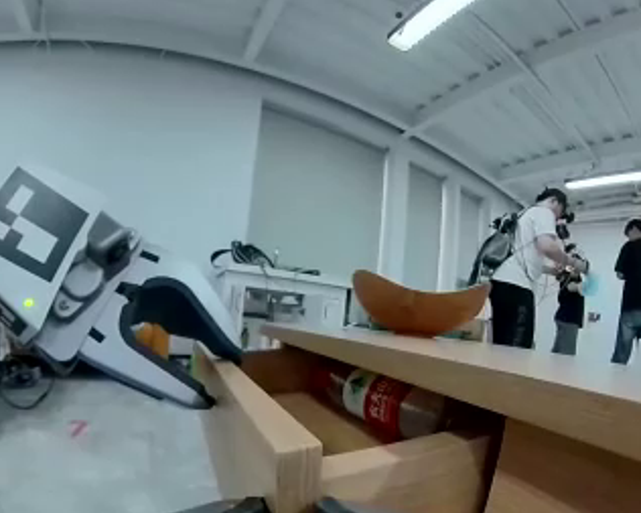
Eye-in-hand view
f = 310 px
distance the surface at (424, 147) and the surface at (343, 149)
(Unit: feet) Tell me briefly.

3.7 feet or so.

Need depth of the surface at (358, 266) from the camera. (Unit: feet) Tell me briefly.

Roughly 10.8 feet from the viewpoint.

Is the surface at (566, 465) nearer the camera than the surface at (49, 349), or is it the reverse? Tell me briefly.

The surface at (566, 465), it seems.

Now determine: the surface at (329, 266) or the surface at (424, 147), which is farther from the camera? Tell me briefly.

The surface at (424, 147), I'd say.

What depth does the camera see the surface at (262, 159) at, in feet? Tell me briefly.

Depth: 9.6 feet.

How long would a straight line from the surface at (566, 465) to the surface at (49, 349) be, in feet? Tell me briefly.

0.9 feet

